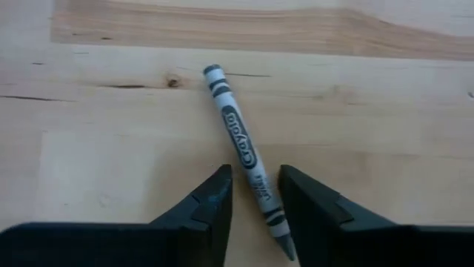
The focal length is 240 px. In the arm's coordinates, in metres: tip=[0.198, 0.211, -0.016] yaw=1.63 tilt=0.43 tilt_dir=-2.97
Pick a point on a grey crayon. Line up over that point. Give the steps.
Grey crayon: at (226, 103)
Spot straight below the gripper: (260, 177)
Error right in the image ≈ -0.015 m
Error up in the image ≈ 0.031 m
Image right, in the arm's axes = (cos(yaw), sin(yaw)) = (cos(1.63), sin(1.63)) = (-0.059, 0.998)
Image up, in the arm's axes = (-sin(yaw), cos(yaw)) = (-0.998, -0.059)
Move = error right · image right + error up · image up = -0.015 · (-0.059, 0.998) + 0.031 · (-0.998, -0.059) = (-0.030, -0.017) m
Target = tip + move = (0.198, 0.211) + (-0.030, -0.017) = (0.168, 0.194) m
Length of the move = √((-0.030)² + (-0.017)²) = 0.034 m
Already lined up (within 0.02 m)? 0.034 ≥ 0.02, so no
